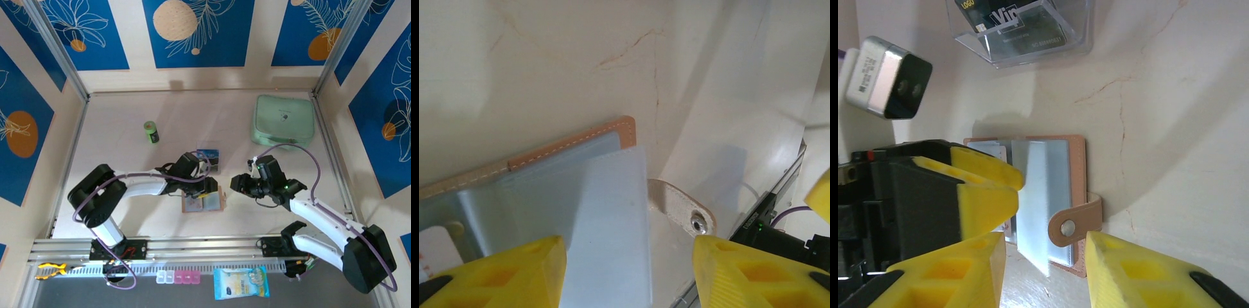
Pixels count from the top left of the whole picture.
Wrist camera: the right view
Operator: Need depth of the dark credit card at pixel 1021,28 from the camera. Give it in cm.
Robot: Roughly 18.1 cm from the viewpoint.
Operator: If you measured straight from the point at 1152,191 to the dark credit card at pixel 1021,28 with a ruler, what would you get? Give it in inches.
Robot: Estimated: 5.6 in.
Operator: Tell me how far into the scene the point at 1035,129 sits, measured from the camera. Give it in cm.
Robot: The point at 1035,129 sits about 20.9 cm away.
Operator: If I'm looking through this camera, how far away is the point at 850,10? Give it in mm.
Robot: I'd say 595 mm.
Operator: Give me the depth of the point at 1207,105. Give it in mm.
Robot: About 123 mm from the camera.
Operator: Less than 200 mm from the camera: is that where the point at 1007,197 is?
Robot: yes
